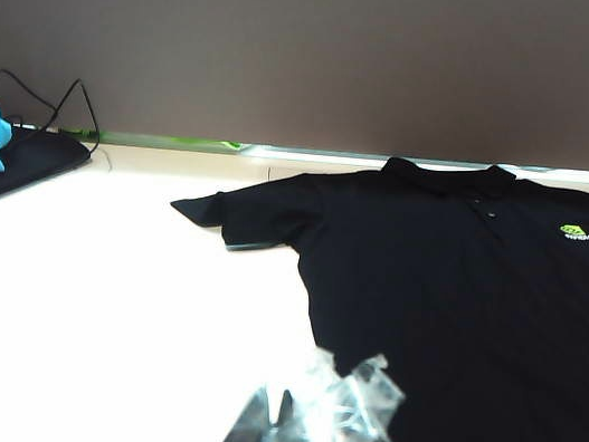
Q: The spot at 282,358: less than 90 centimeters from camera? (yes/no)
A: Yes
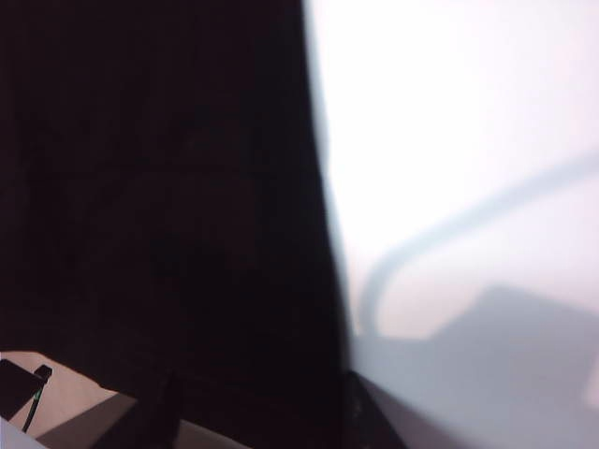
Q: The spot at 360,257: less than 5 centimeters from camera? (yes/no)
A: No
